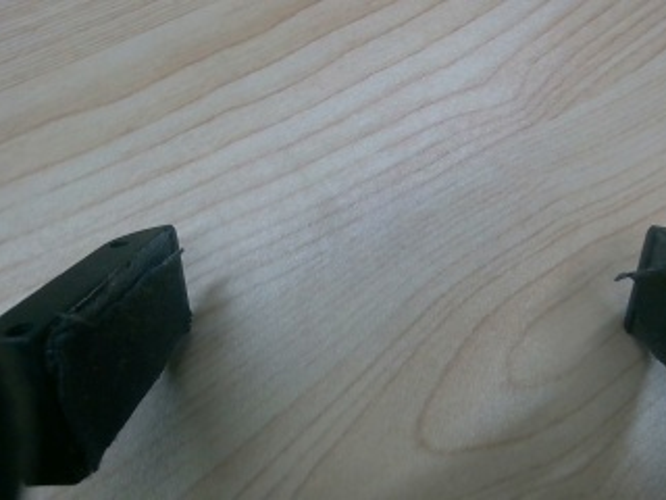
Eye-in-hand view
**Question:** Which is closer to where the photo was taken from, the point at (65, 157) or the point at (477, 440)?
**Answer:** the point at (477, 440)

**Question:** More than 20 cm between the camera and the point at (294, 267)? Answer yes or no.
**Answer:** no

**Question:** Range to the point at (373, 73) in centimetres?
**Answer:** 12.2 cm

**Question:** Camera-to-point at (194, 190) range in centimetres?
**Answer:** 11.2 cm

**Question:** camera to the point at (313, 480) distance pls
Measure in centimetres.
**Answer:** 8.5 cm

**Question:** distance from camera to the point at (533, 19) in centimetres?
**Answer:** 12.6 cm

